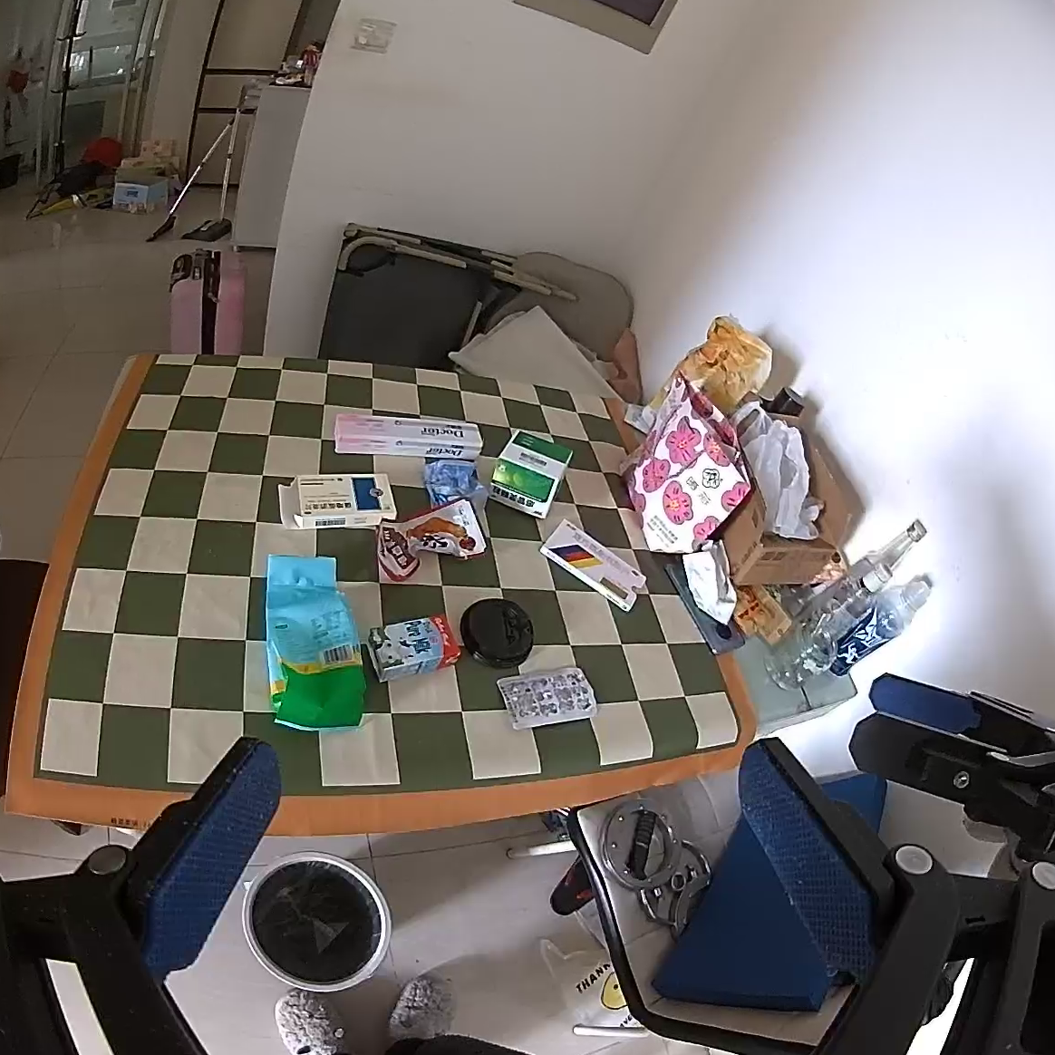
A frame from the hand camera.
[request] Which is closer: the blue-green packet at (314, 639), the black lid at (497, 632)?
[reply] blue-green packet
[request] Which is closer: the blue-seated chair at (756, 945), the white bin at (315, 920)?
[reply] blue-seated chair
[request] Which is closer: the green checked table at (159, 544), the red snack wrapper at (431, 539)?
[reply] green checked table
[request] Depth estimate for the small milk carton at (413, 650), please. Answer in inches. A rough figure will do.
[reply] 22
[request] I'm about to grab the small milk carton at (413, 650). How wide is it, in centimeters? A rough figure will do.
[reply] 6
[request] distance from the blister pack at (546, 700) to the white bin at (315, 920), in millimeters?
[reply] 747
